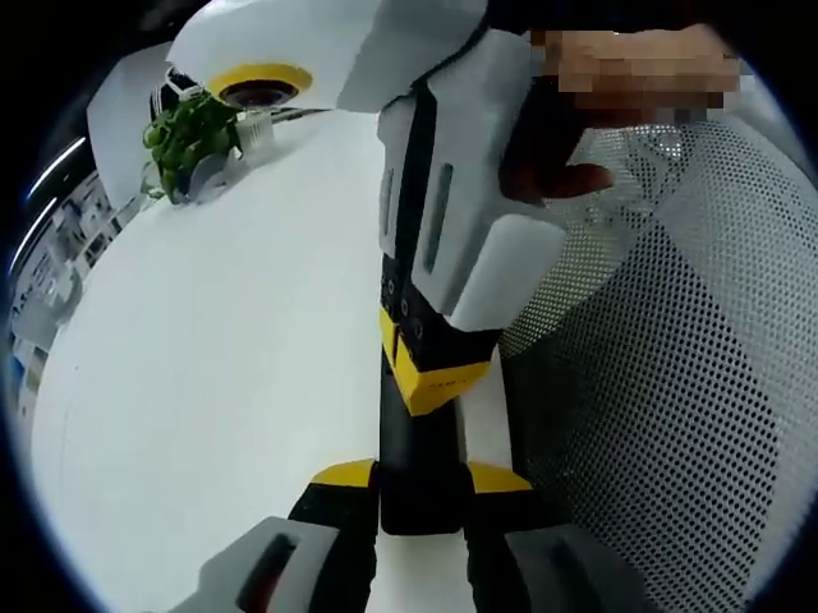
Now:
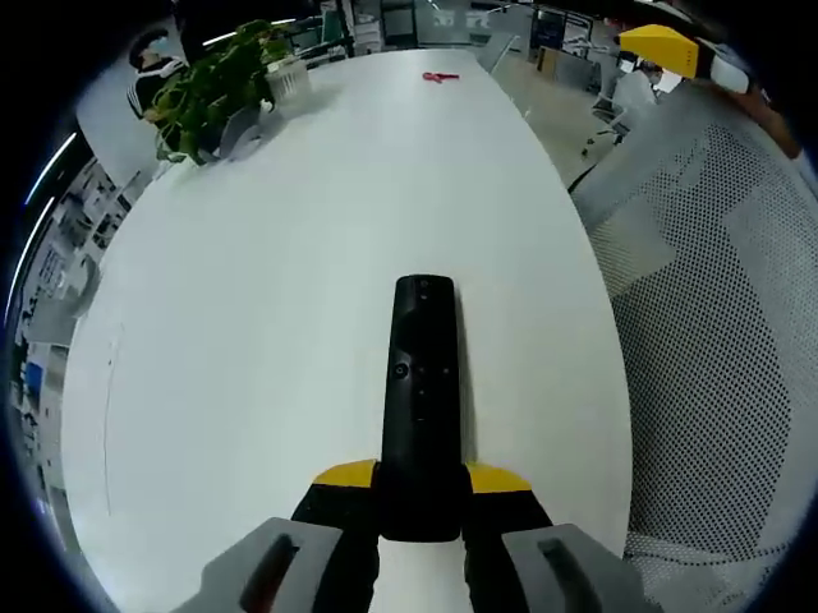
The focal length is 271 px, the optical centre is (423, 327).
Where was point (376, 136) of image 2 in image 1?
[309, 185]
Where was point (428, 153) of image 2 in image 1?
[344, 199]
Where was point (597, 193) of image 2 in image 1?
hidden
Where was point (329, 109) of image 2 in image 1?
[285, 160]
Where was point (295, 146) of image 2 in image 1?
[246, 194]
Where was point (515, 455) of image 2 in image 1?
hidden
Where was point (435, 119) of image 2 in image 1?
[366, 167]
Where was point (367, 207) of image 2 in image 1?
[274, 250]
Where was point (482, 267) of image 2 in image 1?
[350, 299]
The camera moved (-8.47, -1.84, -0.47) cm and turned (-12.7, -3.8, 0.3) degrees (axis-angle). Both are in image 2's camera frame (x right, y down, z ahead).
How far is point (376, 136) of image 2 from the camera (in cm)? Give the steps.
Match in image 1: (309, 185)
Lens distortion: too large to triangulate
Estimated depth ≈ 29.3 cm
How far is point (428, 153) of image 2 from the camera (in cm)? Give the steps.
Match in image 1: (344, 199)
Lens distortion: too large to triangulate
Estimated depth ≈ 26.2 cm
